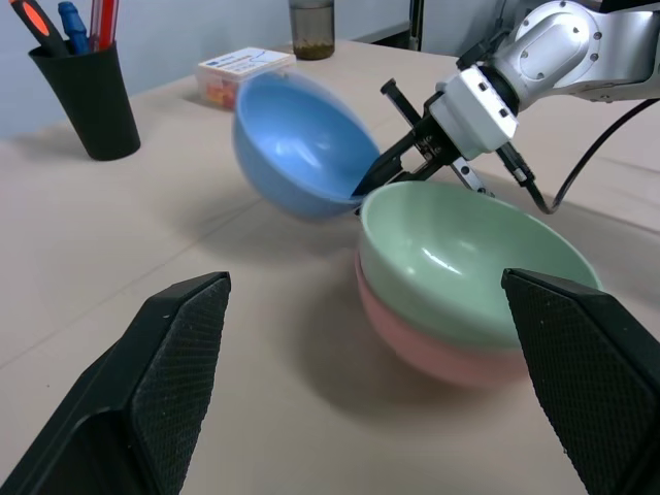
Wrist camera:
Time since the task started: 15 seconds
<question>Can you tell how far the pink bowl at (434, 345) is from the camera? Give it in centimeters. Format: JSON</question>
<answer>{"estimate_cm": 19.5}</answer>
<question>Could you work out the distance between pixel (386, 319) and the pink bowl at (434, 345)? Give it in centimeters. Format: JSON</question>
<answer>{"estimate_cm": 2.8}</answer>
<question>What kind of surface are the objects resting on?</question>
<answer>They are resting on a plain, light beige tabletop.</answer>
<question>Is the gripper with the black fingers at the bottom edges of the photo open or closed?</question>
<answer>It is open.</answer>
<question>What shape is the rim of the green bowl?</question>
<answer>The rim of the green bowl is round, looking like an oval from this angle.</answer>
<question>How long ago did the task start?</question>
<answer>The task started 15 seconds ago.</answer>
